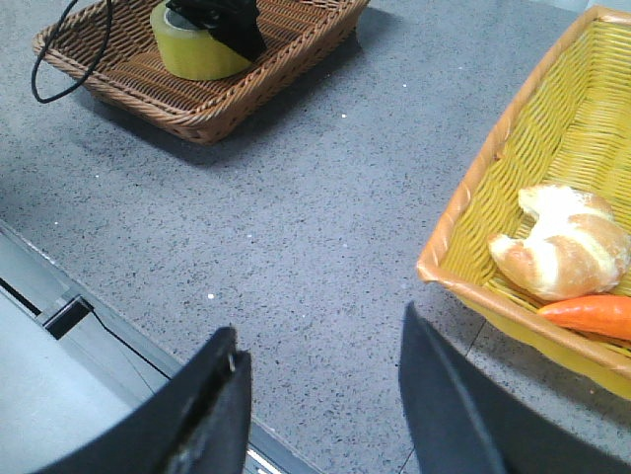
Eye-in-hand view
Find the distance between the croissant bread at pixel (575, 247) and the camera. 31.4 cm
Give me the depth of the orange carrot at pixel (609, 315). 30.2 cm
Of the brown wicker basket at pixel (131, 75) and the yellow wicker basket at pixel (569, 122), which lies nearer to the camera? the yellow wicker basket
